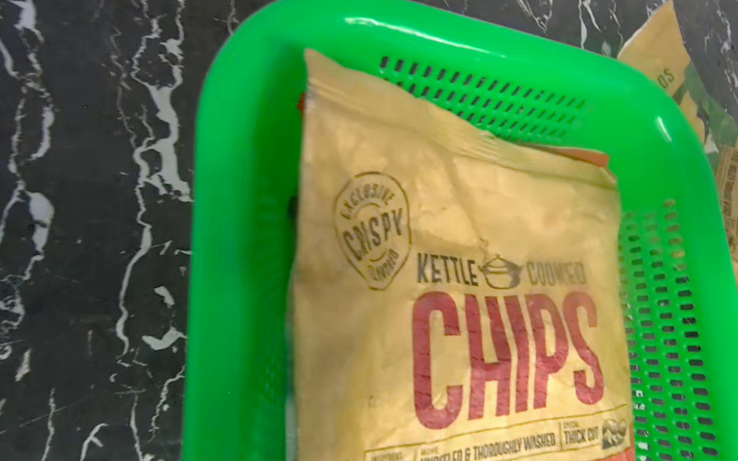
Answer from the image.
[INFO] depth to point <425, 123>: 17.6 centimeters.
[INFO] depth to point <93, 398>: 20.1 centimeters.
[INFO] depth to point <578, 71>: 20.9 centimeters.
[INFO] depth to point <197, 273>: 13.6 centimeters.
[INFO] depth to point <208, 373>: 13.0 centimeters.
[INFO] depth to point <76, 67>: 23.8 centimeters.
